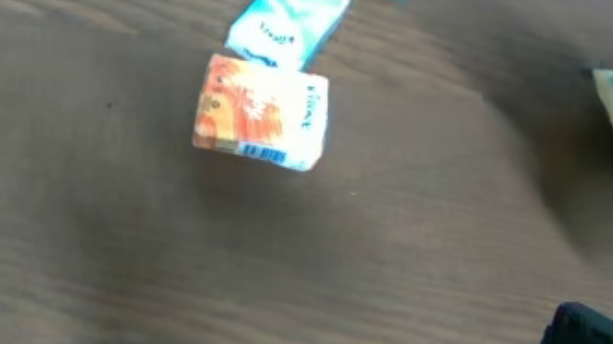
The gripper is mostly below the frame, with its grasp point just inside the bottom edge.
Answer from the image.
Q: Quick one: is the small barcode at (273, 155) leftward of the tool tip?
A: no
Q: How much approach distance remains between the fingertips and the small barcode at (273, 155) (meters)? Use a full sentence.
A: Looking down the gripper's axis, the fingertips are behind the small barcode at (273, 155) by 0.234 meters.
